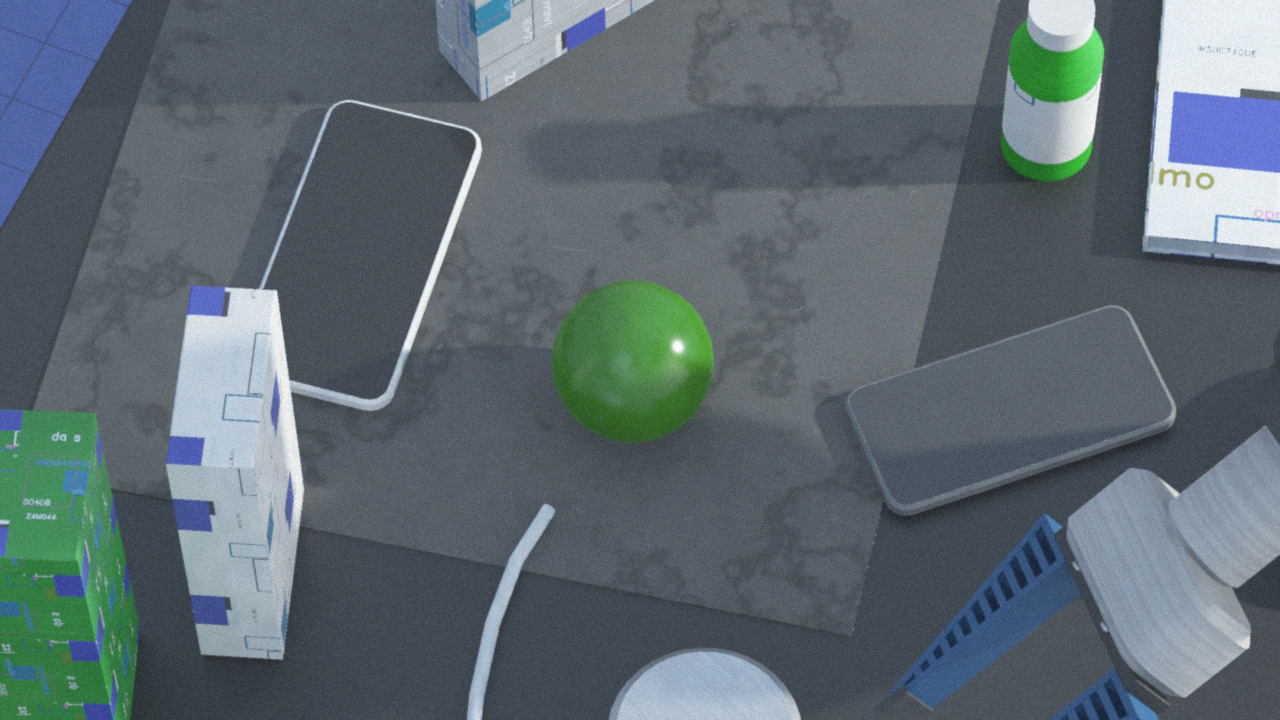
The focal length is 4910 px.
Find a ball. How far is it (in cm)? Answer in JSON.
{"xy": [632, 361], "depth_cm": 218.6}
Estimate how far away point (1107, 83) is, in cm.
234.3
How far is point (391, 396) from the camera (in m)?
2.253
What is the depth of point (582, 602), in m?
2.203
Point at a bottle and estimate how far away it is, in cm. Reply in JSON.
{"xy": [1052, 90], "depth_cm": 224.9}
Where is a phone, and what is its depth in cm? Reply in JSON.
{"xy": [366, 248], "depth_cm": 228.8}
